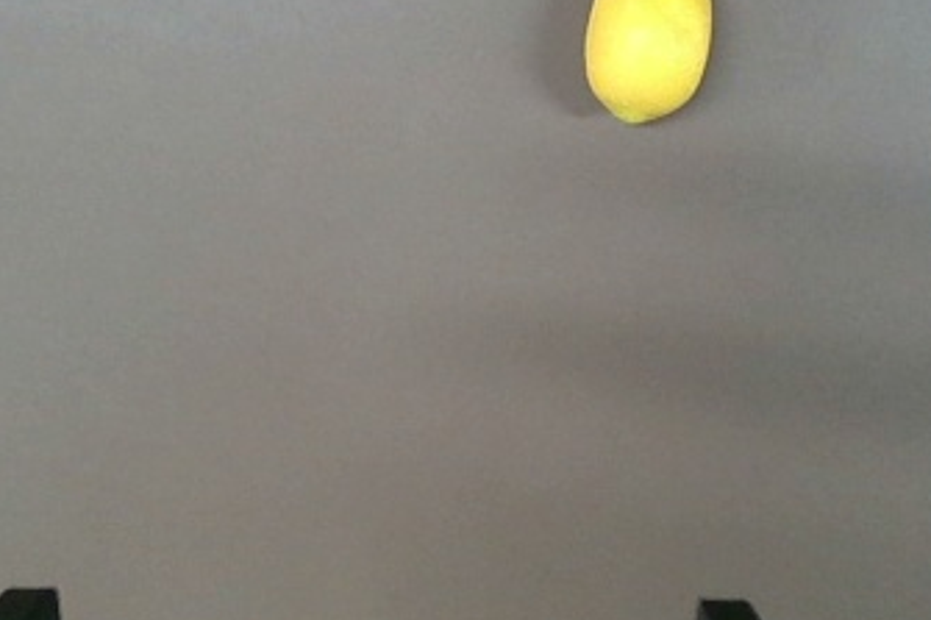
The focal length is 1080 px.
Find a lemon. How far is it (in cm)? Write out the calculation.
Position in the image: (651, 4)
Edges: (587, 31), (710, 31)
Size in the image = 710 − 587 = 123 px
True size ≈ 6.0 cm
Distance = focal length × true size ÷ size in the image = 1080 × 6.0 ÷ 123 = 52.7 cm
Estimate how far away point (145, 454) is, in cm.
64.6
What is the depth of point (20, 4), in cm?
58.9
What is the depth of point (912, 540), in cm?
64.7
